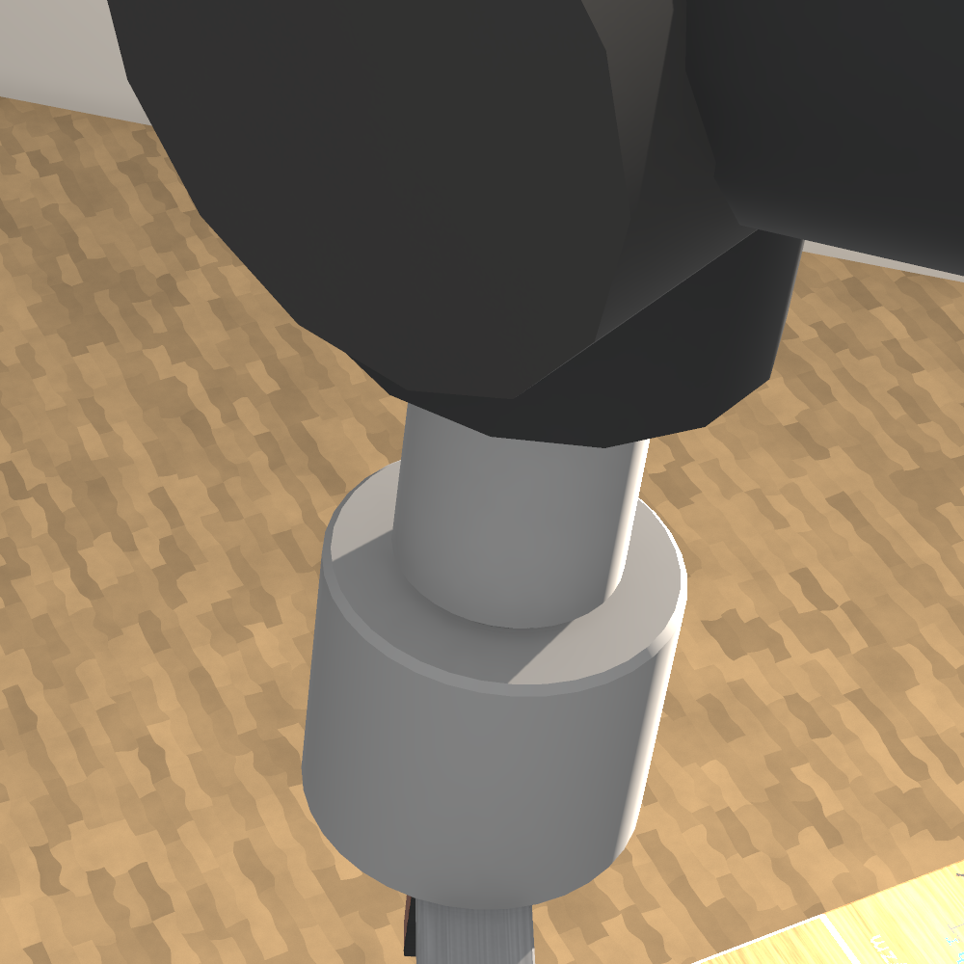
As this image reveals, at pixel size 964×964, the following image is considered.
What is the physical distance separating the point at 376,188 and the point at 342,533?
0.120 metres

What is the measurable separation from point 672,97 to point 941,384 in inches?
92.06

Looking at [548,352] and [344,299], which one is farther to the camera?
[344,299]

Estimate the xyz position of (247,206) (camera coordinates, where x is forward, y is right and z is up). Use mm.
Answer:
(392, -35, 41)

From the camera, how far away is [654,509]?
2.486 metres

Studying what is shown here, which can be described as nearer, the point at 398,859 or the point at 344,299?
the point at 344,299

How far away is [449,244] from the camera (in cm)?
36.1

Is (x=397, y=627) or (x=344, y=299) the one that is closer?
(x=344, y=299)

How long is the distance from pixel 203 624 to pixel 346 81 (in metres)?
2.033

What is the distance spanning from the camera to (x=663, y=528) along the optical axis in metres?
0.486

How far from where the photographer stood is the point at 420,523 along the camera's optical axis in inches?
17.81

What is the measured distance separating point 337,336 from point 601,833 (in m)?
0.136

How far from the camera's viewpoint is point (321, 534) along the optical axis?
2.461 m

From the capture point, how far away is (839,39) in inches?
12.25

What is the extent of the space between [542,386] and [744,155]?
7.2cm

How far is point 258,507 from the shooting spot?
249.1cm

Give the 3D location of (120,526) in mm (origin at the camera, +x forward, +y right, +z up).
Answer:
(2471, -342, -42)

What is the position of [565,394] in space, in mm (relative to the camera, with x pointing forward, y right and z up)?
(399, 13, 13)

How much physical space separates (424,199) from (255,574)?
6.804 feet

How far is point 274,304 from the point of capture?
2734 millimetres

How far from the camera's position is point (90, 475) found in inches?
99.49

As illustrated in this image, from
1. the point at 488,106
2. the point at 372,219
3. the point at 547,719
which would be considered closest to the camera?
the point at 488,106

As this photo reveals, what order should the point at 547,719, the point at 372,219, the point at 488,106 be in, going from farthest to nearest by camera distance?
the point at 547,719
the point at 372,219
the point at 488,106
